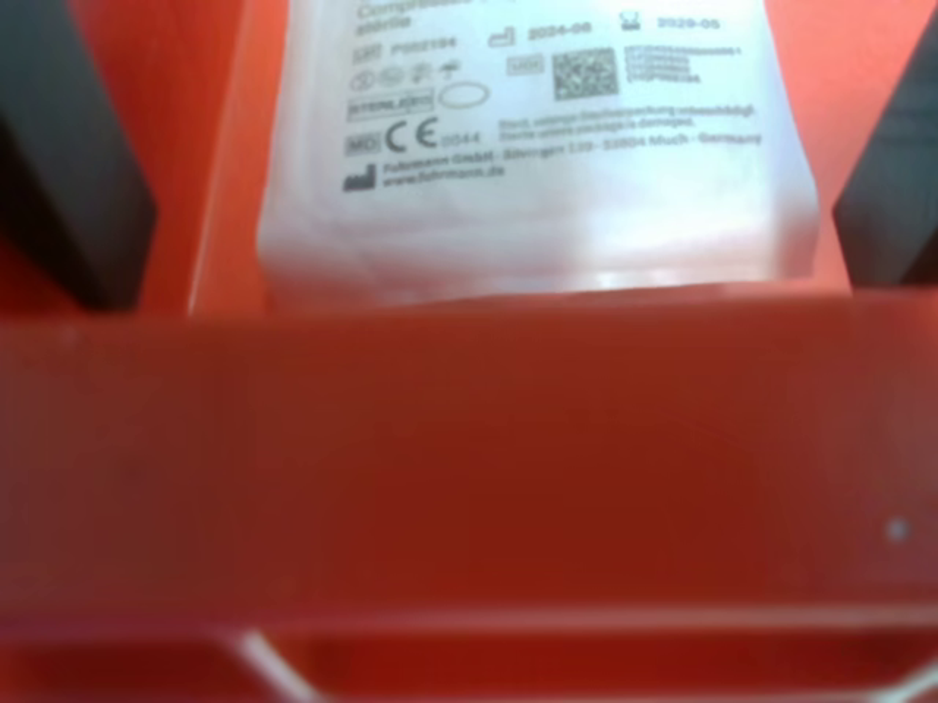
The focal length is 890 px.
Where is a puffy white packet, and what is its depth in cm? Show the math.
Pixel: (474, 147)
Opposite edges: (273, 153), (803, 153)
Size in the image = 803 - 273 = 530 px
Physical size ≈ 7.0 cm
Distance = focal length * physical size / size in the image = 890 * 7.0 / 530 = 11.8 cm
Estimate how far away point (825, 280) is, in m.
0.135
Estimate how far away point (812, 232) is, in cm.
10.8
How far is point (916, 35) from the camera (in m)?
0.163
